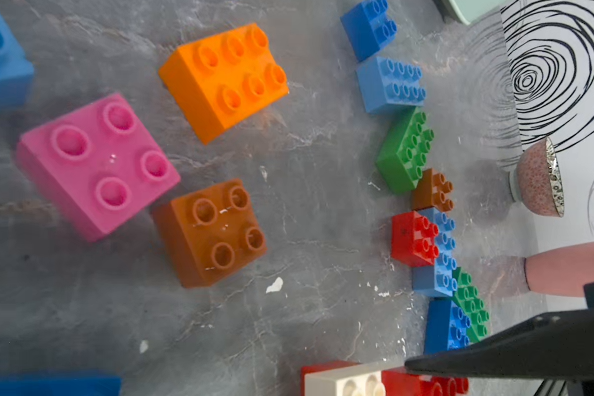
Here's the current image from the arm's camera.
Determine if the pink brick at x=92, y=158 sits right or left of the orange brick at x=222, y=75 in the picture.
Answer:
left
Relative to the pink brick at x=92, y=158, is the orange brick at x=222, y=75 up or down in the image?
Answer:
up
